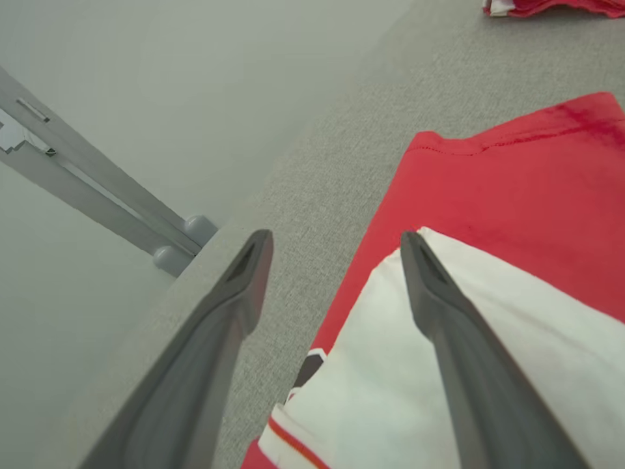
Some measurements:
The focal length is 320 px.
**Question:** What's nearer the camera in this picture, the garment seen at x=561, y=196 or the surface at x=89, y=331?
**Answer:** The garment seen at x=561, y=196

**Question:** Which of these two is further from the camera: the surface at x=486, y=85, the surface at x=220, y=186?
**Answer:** The surface at x=220, y=186

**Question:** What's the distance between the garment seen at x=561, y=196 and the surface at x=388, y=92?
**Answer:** Approx. 20.3 cm

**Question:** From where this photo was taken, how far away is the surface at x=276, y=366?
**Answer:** Approx. 18.0 cm

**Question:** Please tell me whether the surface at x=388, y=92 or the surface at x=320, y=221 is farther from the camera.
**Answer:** The surface at x=388, y=92

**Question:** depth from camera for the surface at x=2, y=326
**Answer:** Approx. 42.8 cm

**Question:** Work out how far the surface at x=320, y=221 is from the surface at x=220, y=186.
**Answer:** Approx. 38.8 cm

